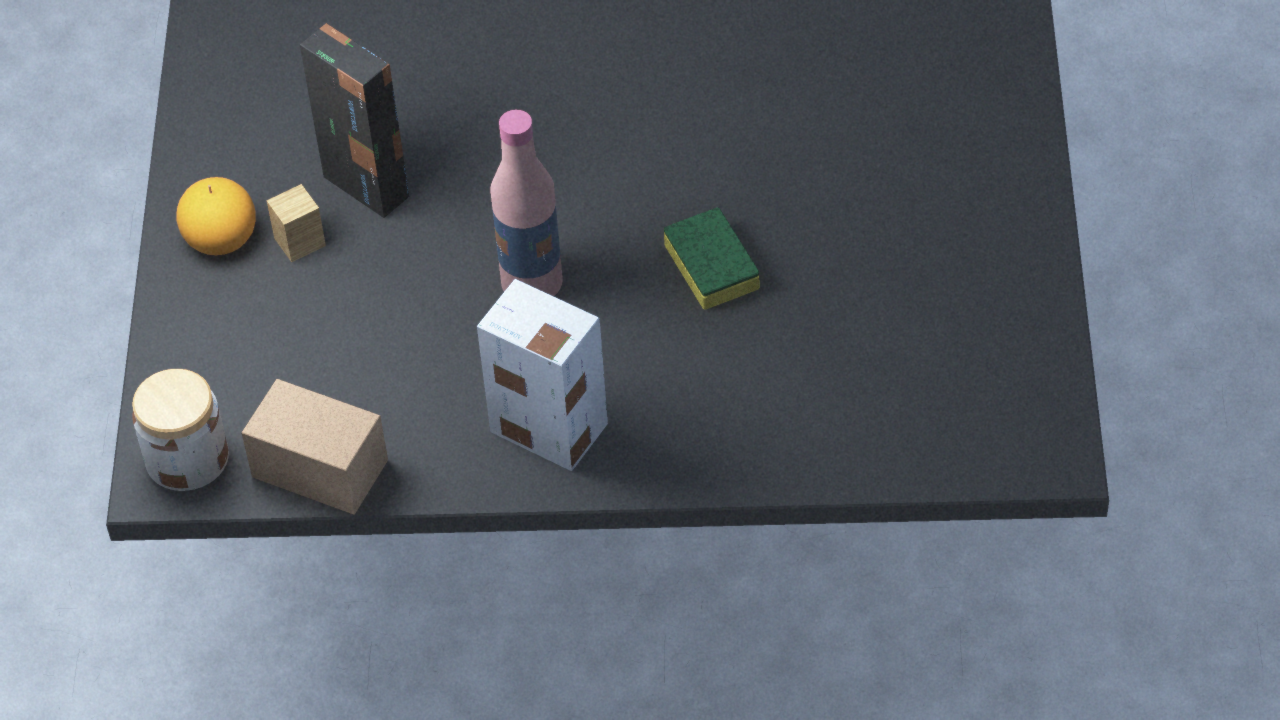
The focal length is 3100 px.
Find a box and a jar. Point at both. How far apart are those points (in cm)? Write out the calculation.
Box: at (315, 446), depth ~ 281.9 cm
Jar: at (179, 430), depth ~ 280.7 cm
Gap across the image ~ 12.3 cm
Depth gap = 281.9 - 280.7 = 1.2 cm
Straight-line distance = sqrt(gap across the image**2 + depth gap**2) = sqrt(12.3**2 + 1.2**2) = 12.4 cm
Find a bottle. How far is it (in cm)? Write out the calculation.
Location: (525, 210)
Opposite edges: (492, 207), (555, 201)
Span in the image = sqrt((555 - 492)**2 + (207 - 201)**2) = 63 px
True span ~ 6.0 cm
Depth = focal length * true span / span in the image = 3100 * 6.0 / 63 = 295.2 cm
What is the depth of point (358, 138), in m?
2.998
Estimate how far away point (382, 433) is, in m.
2.858
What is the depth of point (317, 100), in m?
3.007
